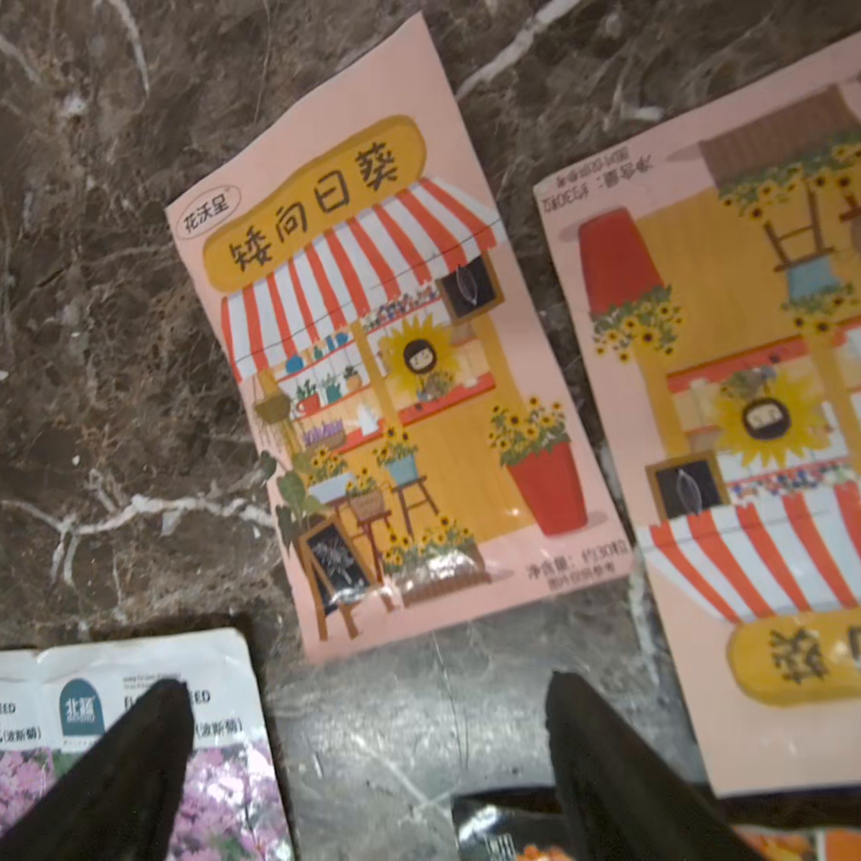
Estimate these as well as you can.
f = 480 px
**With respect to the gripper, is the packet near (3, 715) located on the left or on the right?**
left

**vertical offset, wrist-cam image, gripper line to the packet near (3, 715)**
down by 133 mm

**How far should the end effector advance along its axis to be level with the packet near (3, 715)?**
86 mm

